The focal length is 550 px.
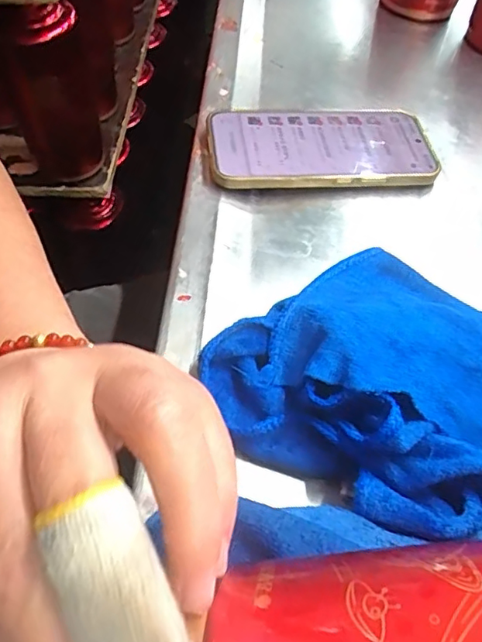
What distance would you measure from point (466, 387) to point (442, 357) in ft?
0.06

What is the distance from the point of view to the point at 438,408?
0.24 m

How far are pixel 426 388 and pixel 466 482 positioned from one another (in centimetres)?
4.3

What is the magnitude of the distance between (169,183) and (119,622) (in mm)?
819

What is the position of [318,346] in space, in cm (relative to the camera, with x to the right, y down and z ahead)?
(3.7, 1.2, 25.8)

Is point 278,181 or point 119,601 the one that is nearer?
point 119,601

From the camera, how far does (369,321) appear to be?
0.26 metres

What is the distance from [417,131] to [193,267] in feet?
0.66

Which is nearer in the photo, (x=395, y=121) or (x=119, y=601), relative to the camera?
(x=119, y=601)

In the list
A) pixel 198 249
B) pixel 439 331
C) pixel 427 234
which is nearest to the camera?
pixel 439 331

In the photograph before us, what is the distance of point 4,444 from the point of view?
0.15 m

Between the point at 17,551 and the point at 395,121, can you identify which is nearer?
the point at 17,551

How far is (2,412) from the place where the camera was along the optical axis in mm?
152

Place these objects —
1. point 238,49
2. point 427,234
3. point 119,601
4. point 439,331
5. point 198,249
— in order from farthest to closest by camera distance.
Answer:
point 238,49 → point 427,234 → point 198,249 → point 439,331 → point 119,601

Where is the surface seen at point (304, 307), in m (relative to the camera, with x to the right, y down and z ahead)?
(0.033, -0.007, 0.281)

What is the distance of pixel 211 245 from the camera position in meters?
0.33

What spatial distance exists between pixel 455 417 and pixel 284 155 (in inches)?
8.30

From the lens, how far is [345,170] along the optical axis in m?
0.36

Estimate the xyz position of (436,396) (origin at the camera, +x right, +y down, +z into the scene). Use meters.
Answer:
(0.086, 0.033, 0.243)

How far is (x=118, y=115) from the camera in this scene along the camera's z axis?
661 millimetres

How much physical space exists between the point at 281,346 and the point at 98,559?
164mm

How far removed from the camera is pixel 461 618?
0.13 metres

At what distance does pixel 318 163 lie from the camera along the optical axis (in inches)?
14.33
